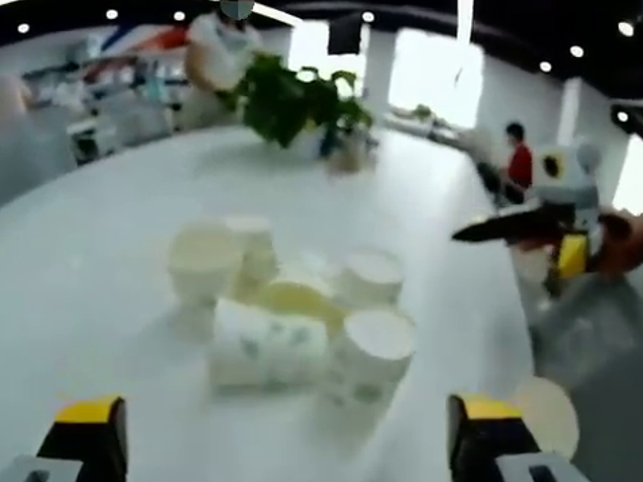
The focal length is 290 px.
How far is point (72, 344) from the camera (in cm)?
23.7
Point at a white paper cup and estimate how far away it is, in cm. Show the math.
Pixel: (206, 249)
Opposite edges: (168, 264), (240, 264)
Span in the image = 240 - 168 = 72 px
Physical span ≈ 6.1 cm
Distance = focal length · physical span / span in the image = 290 · 6.1 / 72 = 24.6 cm
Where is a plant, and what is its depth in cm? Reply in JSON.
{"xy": [282, 100], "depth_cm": 57.3}
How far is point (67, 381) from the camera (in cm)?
20.3
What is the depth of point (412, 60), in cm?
340.5
